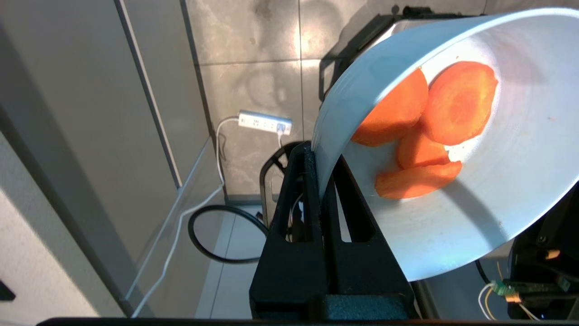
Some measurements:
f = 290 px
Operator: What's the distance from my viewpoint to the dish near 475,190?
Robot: Around 8.4 inches.
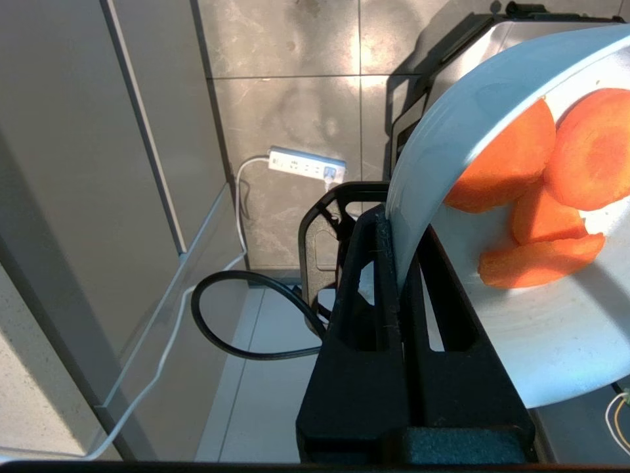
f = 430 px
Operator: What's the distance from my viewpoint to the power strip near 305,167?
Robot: Around 46.1 inches.
